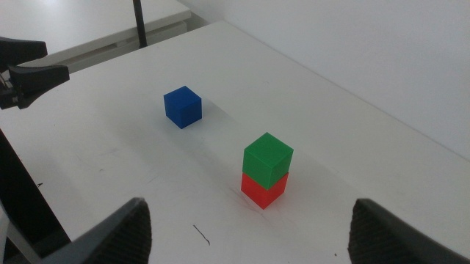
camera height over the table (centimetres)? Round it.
45cm
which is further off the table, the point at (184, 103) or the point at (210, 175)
the point at (184, 103)
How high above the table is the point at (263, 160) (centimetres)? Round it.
11cm
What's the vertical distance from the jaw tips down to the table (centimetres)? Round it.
35cm
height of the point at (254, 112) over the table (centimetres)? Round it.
0cm
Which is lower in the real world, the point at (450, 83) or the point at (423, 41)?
the point at (450, 83)
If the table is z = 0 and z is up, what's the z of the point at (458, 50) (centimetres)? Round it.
18cm
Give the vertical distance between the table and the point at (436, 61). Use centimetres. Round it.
15cm
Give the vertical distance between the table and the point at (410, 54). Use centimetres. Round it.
14cm
